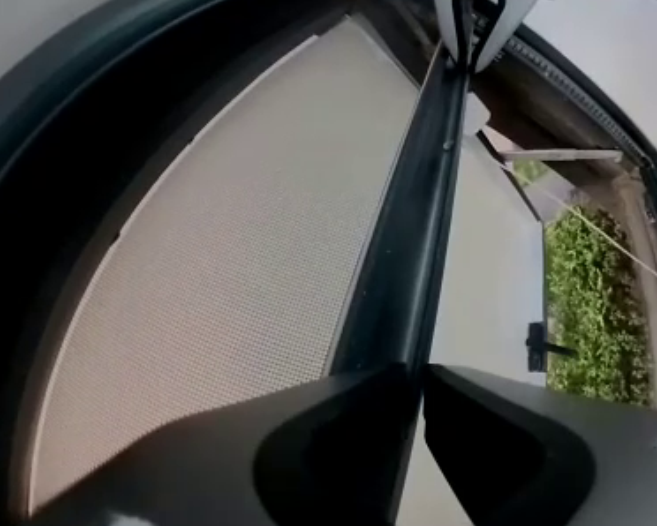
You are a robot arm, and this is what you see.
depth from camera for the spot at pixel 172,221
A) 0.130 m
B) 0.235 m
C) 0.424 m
B
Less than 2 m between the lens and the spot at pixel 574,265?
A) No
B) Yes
A
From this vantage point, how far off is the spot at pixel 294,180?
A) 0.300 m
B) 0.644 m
A
